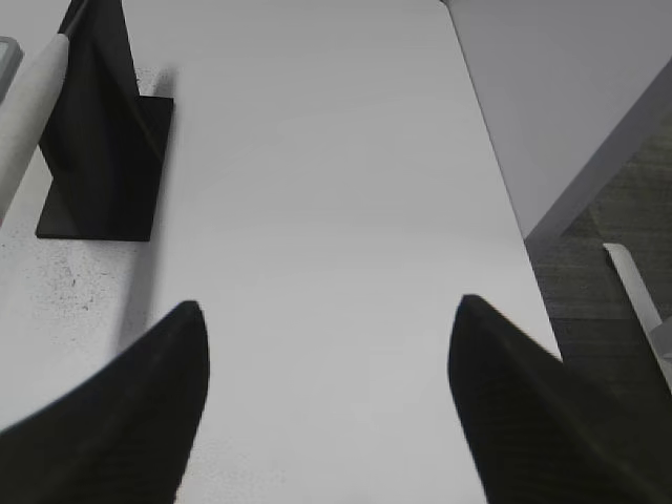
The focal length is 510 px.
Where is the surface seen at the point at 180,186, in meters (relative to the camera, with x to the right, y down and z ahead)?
(-0.127, -0.037, 0.416)

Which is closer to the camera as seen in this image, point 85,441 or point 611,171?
point 85,441

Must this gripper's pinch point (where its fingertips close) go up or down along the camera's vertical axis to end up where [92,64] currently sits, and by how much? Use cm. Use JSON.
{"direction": "up", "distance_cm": 13.2}

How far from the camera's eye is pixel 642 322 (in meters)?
1.200

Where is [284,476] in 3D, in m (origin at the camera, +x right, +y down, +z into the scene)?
(-0.032, 0.144, 0.306)

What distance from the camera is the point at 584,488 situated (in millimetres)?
63

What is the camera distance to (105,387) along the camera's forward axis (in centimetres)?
8.2

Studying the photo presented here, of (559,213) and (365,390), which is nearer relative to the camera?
(365,390)

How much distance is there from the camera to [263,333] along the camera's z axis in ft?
1.165

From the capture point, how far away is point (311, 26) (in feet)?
1.857

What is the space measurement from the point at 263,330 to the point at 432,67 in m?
0.351

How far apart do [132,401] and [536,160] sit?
406 millimetres

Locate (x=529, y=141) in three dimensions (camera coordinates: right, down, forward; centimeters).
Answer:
(16.1, -7.7, 43.5)

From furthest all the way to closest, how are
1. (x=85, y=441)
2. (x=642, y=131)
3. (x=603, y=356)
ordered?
(x=603, y=356)
(x=642, y=131)
(x=85, y=441)

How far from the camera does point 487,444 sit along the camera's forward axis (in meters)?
0.099

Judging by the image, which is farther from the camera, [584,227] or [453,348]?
[584,227]

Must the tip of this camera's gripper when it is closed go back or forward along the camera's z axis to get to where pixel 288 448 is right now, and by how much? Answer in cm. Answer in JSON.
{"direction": "forward", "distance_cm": 19.4}

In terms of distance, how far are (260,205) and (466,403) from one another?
0.325 metres

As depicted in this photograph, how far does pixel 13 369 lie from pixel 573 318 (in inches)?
45.17

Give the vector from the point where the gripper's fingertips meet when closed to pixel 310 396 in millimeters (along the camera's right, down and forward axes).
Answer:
(-17, 81, 214)

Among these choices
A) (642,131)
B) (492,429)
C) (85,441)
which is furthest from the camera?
(642,131)

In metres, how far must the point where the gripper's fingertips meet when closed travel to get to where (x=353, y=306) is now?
0.258

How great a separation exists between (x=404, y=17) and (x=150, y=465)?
0.604 metres

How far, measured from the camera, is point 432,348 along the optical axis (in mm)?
368

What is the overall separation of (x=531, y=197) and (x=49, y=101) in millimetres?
350

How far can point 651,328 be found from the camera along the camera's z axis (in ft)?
3.900

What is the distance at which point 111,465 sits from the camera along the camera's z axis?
0.069 m
